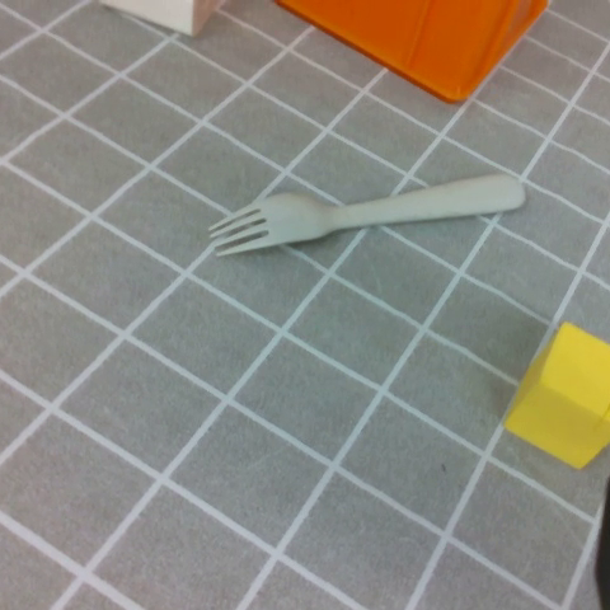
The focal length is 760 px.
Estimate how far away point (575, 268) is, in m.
0.368
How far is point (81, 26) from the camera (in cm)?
38.7
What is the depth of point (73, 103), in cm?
35.9
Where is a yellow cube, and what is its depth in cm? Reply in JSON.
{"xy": [576, 394], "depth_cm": 28.4}
